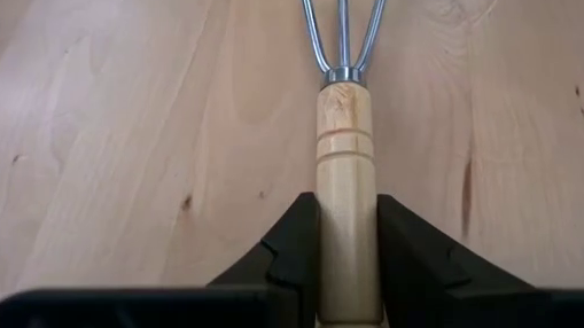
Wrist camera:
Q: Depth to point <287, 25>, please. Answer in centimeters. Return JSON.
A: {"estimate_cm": 14.3}
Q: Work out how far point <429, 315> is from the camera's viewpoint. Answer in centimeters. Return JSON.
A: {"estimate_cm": 6.6}
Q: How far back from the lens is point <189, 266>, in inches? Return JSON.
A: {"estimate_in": 4.5}
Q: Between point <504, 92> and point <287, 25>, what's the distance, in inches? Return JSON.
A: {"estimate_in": 3.2}
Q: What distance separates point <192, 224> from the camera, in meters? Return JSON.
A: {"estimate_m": 0.120}
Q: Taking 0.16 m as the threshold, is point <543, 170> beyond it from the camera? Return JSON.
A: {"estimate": false}
